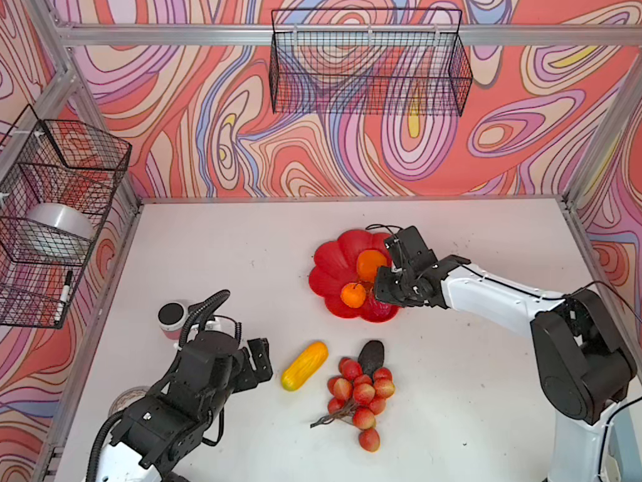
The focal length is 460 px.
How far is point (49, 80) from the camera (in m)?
0.92
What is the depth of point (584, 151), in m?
1.18
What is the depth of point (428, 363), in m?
0.94
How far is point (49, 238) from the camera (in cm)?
72.0
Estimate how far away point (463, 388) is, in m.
0.91
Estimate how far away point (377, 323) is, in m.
0.95
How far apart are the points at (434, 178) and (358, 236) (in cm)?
30.3
